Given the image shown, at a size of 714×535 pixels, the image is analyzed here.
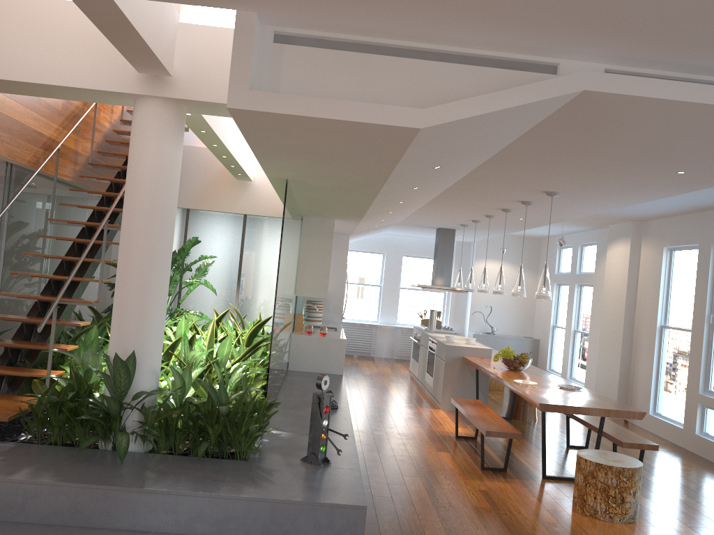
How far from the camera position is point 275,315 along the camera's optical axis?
4.76 m

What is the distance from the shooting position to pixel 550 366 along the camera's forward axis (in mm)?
11416

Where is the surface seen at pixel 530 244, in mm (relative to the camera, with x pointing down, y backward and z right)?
(-467, -12364, 3478)

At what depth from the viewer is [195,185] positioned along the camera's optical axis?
8098 mm

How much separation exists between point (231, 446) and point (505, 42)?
10.0 ft

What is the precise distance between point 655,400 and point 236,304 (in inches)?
217

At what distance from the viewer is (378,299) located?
42.1 ft

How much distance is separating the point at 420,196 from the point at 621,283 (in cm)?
403

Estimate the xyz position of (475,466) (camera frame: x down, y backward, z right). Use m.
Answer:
(1.77, -5.50, 1.06)

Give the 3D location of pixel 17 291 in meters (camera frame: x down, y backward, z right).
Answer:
(0.22, -5.65, -3.11)

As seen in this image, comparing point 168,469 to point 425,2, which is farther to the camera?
point 168,469

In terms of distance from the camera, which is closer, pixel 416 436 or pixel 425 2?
pixel 425 2

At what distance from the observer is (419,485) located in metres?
4.83

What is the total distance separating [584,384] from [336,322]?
4.06 m

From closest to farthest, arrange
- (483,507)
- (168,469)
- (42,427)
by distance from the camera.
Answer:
(168,469) → (42,427) → (483,507)

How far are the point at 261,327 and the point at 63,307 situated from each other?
2.06 m

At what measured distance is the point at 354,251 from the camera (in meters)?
12.8

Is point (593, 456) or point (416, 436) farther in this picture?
point (416, 436)

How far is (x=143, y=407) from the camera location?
3.87m

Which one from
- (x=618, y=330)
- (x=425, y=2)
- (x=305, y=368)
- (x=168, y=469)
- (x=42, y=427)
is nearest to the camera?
(x=425, y=2)

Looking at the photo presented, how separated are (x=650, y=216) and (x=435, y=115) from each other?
6.14m

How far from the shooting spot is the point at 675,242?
758 cm

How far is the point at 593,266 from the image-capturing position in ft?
32.9
